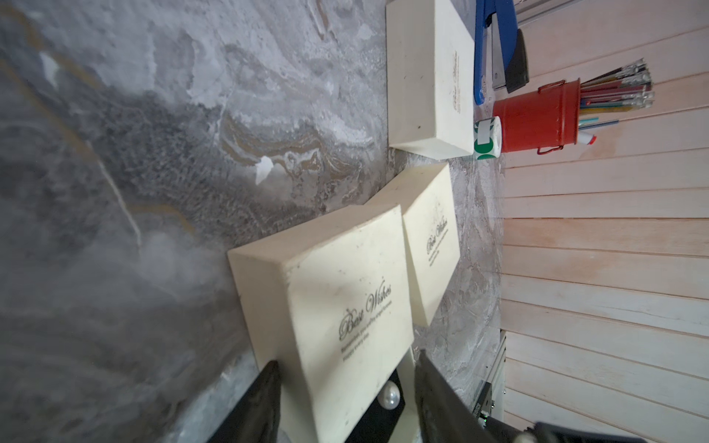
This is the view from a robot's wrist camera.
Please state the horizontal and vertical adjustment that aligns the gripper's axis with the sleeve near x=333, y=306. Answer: 0.5cm left / 2.1cm up
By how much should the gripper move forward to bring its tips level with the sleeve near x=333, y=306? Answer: about 0.8cm
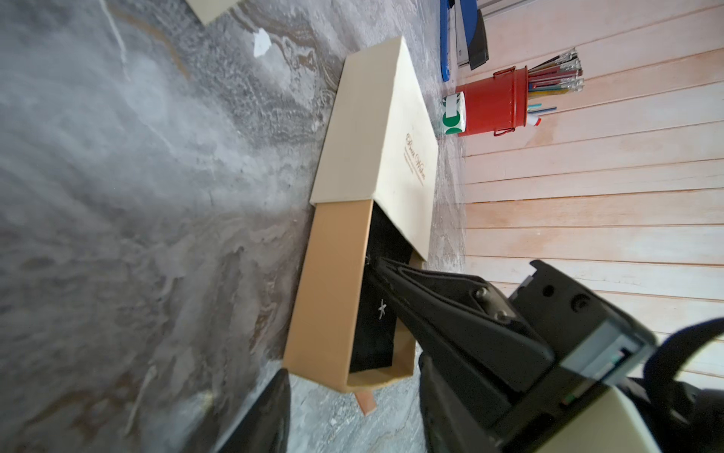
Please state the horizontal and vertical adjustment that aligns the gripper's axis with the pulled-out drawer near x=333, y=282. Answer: 0.9cm left / 2.4cm up
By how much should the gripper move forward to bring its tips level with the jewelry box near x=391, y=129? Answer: about 6.5cm
